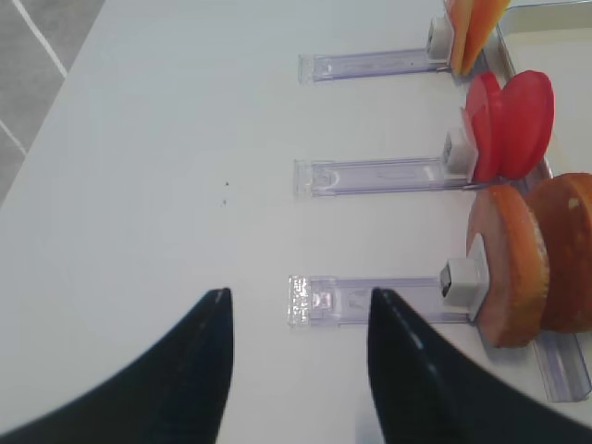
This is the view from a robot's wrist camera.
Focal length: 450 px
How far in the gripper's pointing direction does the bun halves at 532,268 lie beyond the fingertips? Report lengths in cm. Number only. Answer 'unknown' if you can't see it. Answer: 9.7
